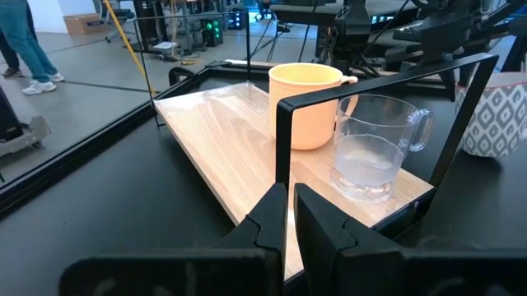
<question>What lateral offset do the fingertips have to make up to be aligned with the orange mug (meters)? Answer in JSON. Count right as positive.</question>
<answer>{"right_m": 0.048}</answer>
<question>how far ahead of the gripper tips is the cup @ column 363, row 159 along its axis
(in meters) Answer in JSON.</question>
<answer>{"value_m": 0.139}</answer>
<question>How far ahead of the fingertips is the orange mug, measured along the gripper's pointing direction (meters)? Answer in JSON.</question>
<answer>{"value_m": 0.211}</answer>
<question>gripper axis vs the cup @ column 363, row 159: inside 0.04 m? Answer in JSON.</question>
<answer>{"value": false}</answer>
